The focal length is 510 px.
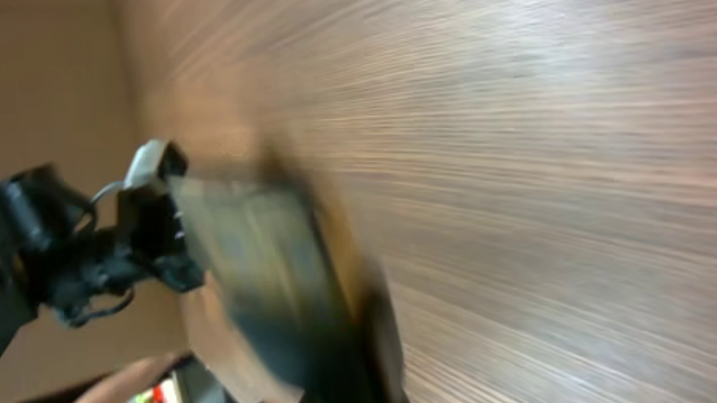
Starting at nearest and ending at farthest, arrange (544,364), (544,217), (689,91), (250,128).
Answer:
(689,91) < (544,217) < (544,364) < (250,128)

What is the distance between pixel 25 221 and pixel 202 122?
0.808 feet

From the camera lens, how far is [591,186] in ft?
0.712

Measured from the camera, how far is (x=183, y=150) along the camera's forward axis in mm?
713

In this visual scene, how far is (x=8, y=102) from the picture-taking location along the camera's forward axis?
840 mm

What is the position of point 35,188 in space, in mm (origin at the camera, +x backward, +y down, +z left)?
(-422, -11, 271)

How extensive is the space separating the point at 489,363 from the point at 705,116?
179 millimetres

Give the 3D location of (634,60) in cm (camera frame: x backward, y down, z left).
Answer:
(-19.0, -5.3, -10.4)

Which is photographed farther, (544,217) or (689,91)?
(544,217)

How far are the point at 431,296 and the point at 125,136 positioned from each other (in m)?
0.797

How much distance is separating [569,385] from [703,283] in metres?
0.091

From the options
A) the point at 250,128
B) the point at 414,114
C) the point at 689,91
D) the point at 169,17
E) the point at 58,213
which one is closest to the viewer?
the point at 689,91

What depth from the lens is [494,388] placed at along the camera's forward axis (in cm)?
29.9

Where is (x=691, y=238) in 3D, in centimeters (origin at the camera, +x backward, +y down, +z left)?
(-18.8, 1.4, -12.5)

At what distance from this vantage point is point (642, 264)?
0.676 ft

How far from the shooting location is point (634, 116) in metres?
0.195

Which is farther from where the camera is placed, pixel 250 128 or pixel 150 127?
pixel 150 127

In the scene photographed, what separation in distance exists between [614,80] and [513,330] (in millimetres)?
141

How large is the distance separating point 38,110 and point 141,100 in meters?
0.181

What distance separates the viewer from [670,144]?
18.7cm

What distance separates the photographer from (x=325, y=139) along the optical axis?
0.389m

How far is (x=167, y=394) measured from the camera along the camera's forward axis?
6.978 ft

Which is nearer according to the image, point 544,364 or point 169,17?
point 544,364
